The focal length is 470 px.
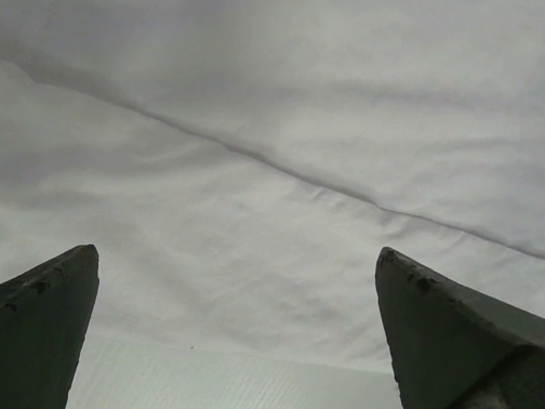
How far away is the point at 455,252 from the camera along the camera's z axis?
0.929 ft

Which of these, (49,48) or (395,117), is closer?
(49,48)

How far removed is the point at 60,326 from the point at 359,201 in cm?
15.9

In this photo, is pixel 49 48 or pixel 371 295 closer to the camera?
pixel 49 48

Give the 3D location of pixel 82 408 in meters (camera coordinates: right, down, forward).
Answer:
(-0.096, 0.103, 0.228)

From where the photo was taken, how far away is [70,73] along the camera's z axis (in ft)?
0.519

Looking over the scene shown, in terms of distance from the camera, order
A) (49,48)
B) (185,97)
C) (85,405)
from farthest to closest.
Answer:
(85,405) → (185,97) → (49,48)

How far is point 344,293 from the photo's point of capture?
26.3 centimetres

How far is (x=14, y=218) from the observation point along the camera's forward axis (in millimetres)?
172

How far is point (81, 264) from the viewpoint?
13.0 cm

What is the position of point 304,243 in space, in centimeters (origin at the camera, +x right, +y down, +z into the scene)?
(1.5, 2.0, 23.5)

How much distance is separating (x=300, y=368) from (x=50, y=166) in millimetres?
185

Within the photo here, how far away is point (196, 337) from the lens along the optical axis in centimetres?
23.5

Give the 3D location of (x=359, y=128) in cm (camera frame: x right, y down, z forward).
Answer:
(4.0, -3.5, 21.7)

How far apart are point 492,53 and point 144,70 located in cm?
16.6

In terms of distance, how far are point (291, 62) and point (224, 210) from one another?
0.229ft

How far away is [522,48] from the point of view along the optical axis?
23.4cm

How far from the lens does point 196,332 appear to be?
0.234 m

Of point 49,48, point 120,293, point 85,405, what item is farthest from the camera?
point 85,405

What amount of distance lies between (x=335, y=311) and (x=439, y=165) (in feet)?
0.320

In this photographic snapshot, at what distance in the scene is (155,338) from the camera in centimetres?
22.5

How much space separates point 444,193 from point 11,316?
0.224 meters

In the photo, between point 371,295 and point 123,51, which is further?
point 371,295
